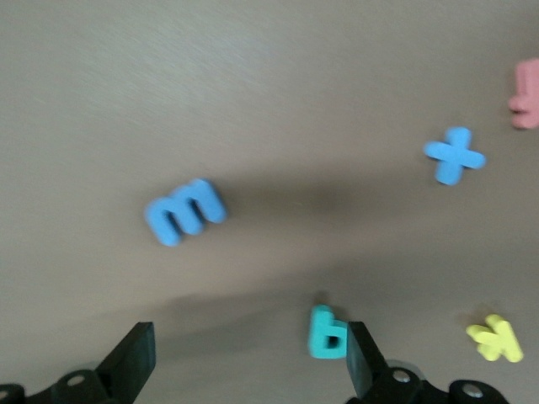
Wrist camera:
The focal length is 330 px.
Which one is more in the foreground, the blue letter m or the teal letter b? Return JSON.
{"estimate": "blue letter m"}

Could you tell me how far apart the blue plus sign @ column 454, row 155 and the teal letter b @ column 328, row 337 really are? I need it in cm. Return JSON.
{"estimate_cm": 12.6}

